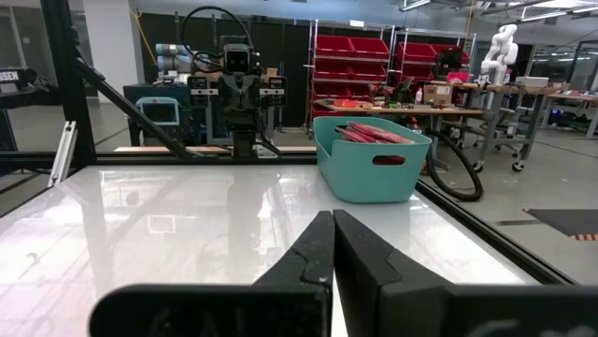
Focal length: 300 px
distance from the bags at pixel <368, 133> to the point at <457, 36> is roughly 5.2 meters
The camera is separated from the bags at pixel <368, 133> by 0.6 meters.
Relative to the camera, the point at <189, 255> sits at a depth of 0.4 meters.
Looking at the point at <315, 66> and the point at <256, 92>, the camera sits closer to the point at <256, 92>.
